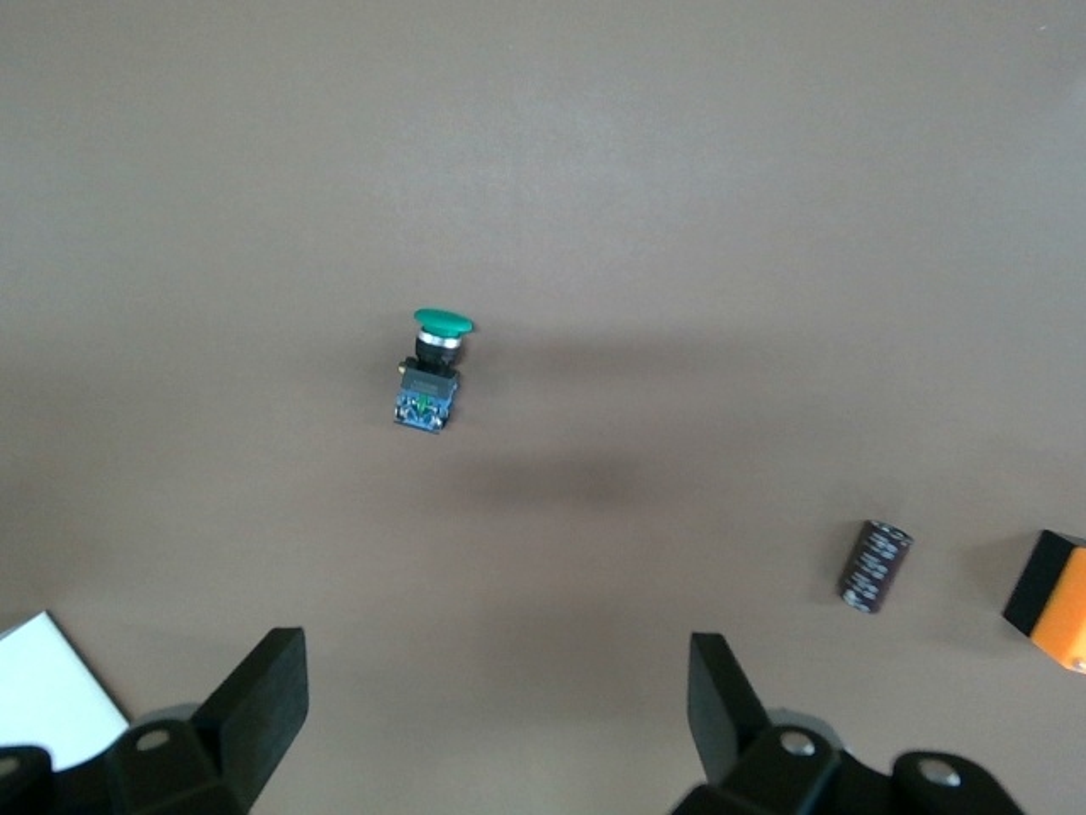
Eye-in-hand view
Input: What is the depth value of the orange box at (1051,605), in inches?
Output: The orange box at (1051,605) sits about 18.1 in away.
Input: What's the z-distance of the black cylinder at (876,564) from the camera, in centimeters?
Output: 46.5 cm from the camera.
